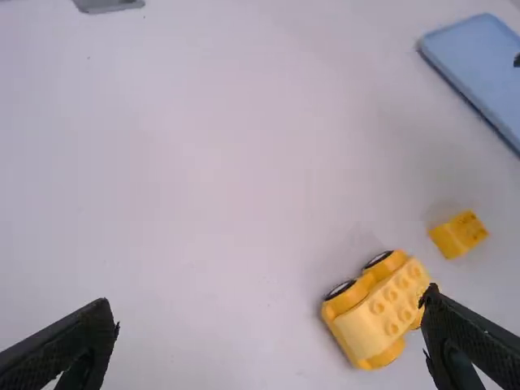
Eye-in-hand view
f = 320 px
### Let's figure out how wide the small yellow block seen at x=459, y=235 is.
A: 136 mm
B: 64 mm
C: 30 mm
C

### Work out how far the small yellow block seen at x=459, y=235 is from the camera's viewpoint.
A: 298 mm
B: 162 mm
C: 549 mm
A

